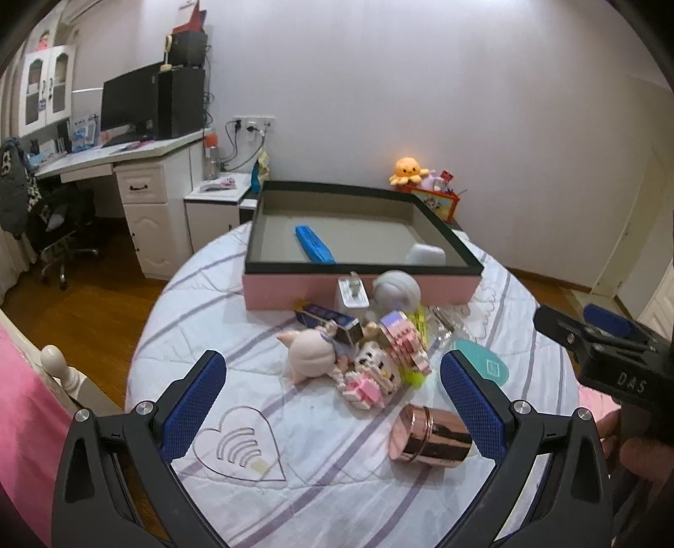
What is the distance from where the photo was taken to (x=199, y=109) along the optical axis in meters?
1.029

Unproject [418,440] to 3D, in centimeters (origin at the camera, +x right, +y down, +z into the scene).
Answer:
(5.7, 10.7, 13.9)

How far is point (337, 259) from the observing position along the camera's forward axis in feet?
1.131

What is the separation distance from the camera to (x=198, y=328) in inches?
8.85

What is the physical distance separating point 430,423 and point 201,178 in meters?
1.475

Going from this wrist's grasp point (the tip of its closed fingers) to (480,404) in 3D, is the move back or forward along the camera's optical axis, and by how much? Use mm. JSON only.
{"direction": "back", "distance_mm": 61}

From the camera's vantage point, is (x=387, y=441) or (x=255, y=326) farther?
(x=255, y=326)

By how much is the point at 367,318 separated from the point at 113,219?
2.279m

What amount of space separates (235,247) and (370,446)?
11.47 inches

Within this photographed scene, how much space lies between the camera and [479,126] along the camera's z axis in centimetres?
115.0

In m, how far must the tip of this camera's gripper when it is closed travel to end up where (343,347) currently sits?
0.085

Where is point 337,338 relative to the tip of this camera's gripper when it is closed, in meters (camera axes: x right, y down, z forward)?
(0.006, 0.015, 0.077)

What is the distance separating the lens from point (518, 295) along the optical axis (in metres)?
0.343

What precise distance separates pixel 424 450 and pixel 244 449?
125mm

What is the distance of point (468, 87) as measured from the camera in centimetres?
101.1

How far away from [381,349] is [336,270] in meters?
0.085

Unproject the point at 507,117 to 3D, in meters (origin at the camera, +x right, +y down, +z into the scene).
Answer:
(1.075, -0.967, 1.078)

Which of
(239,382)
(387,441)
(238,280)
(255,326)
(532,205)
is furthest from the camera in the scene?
(532,205)

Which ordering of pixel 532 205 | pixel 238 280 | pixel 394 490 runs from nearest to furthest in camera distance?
pixel 394 490
pixel 238 280
pixel 532 205

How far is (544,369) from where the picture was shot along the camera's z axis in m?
0.227

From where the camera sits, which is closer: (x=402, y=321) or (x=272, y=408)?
(x=272, y=408)

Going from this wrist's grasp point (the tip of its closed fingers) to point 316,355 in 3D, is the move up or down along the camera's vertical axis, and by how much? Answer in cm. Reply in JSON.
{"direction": "down", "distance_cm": 2.6}

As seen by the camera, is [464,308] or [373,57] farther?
[373,57]

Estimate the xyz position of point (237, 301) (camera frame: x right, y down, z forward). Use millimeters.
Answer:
(-99, 25, 263)

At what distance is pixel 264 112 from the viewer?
3.839 feet

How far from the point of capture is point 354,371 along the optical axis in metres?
0.200

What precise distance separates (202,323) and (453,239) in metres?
0.338
